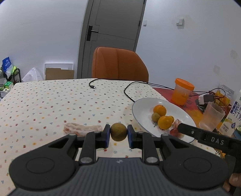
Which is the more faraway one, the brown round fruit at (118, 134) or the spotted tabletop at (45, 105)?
Of the pair the brown round fruit at (118, 134) and the spotted tabletop at (45, 105), the one farther out is the spotted tabletop.
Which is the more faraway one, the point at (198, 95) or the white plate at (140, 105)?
Of the pair the point at (198, 95) and the white plate at (140, 105), the one farther out is the point at (198, 95).
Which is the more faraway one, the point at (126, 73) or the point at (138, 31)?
Of the pair the point at (126, 73) and the point at (138, 31), the one farther out is the point at (138, 31).
